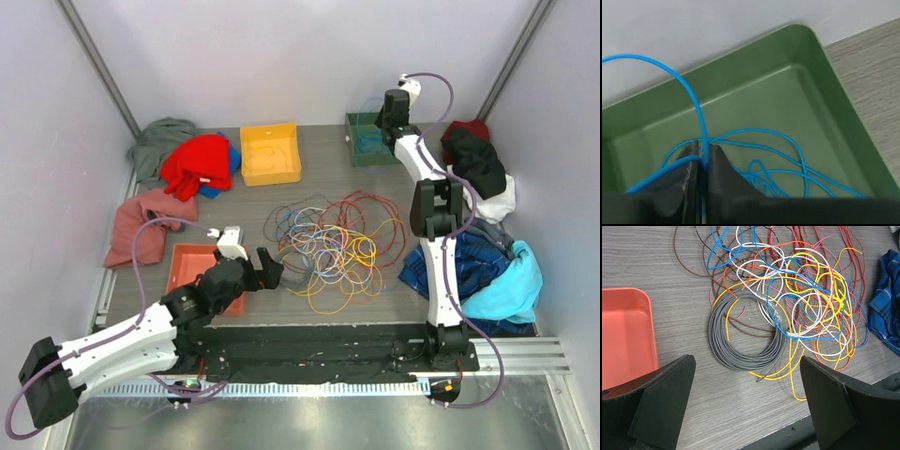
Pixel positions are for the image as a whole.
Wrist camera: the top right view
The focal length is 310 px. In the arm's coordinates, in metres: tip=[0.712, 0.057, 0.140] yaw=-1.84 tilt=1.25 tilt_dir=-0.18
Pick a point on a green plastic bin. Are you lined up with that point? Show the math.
Green plastic bin: at (825, 107)
Going straight down, the gripper lands at: (741, 183)
Error right in the picture: about 0.071 m
Error up in the picture: about 0.056 m
Picture right, in the arm's axes = (cos(yaw), sin(yaw)) = (cos(-1.84), sin(-1.84)) = (-0.266, -0.964)
Picture up, in the arm's axes = (-sin(yaw), cos(yaw)) = (0.964, -0.266)
Move = error right * picture right + error up * picture up = 0.071 * (-0.266, -0.964) + 0.056 * (0.964, -0.266) = (0.035, -0.083) m
New position = tip + move = (0.712, 0.057) + (0.035, -0.083) = (0.747, -0.026) m
Length of the move = sqrt(0.035^2 + (-0.083)^2) = 0.090 m
Lined up (within 0.02 m)? 0.090 >= 0.02, so no
